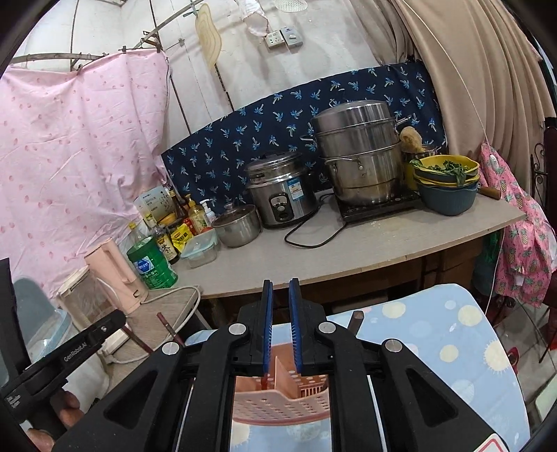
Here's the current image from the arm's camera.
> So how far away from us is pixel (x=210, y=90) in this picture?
93.3cm.
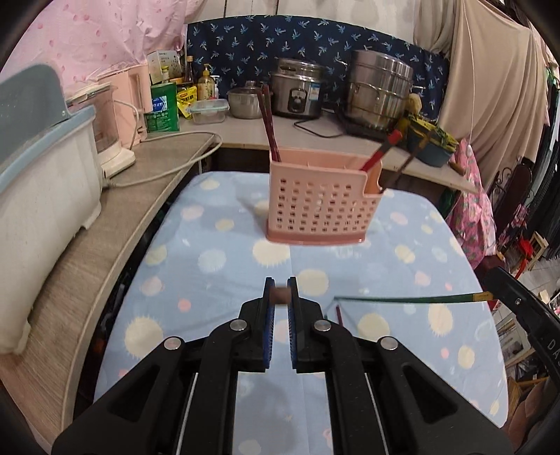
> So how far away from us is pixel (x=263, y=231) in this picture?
38.5cm.
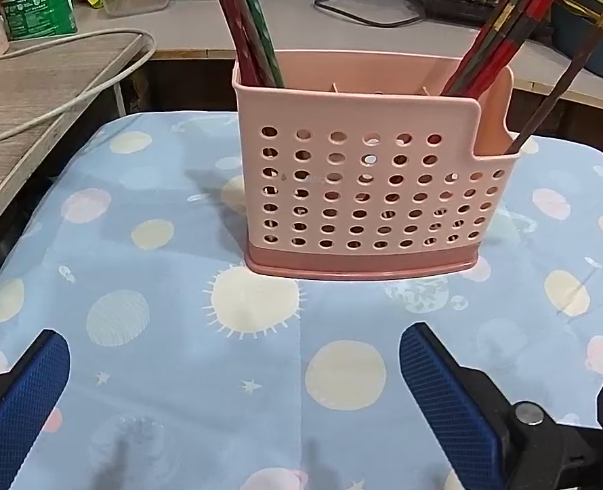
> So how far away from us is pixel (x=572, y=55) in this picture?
61.7cm.
